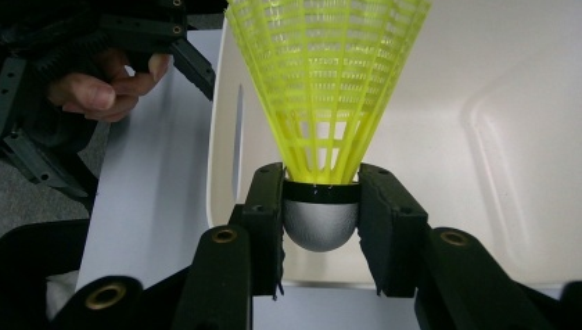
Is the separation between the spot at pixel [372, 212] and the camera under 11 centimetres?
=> yes
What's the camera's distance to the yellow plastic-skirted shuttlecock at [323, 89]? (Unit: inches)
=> About 3.1 inches.
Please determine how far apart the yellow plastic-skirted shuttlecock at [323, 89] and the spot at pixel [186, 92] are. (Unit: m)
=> They're about 0.288 metres apart.
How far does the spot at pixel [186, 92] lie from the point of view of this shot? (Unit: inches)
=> Roughly 13.1 inches.
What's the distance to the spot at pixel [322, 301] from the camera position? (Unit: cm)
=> Roughly 25.2 centimetres.
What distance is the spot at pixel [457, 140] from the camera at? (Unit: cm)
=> It's 30.0 centimetres away.
